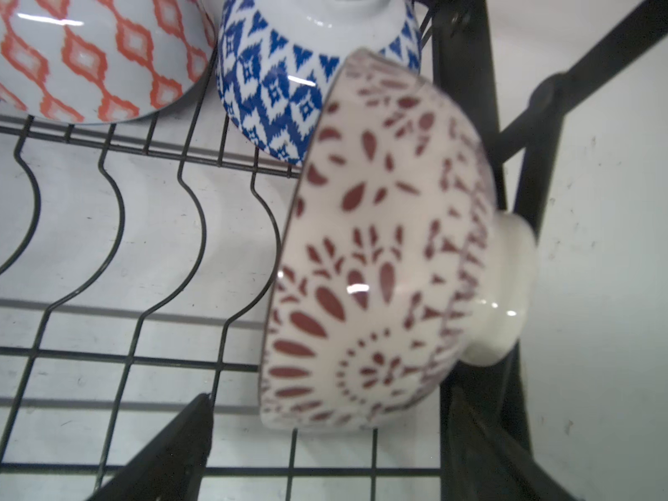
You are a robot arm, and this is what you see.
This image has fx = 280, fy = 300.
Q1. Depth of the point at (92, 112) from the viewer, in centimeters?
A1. 12.8 cm

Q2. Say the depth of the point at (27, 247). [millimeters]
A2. 129 mm

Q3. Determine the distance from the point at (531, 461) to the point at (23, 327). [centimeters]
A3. 18.8 cm

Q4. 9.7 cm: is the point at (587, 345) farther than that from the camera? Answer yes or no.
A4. yes

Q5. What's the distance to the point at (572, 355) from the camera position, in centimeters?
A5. 17.8 cm

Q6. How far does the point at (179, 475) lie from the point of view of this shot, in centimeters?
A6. 7.7 cm

